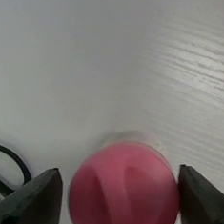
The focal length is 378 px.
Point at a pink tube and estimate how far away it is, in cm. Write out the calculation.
Location: (123, 200)
Edges: (69, 199), (178, 199)
Apparent size = 178 - 69 = 109 px
Real size ≈ 4.1 cm
Depth = focal length * real size / apparent size = 378 * 4.1 / 109 = 14.2 cm
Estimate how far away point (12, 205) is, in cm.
10.4
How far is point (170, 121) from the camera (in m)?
0.258
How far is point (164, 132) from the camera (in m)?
0.258
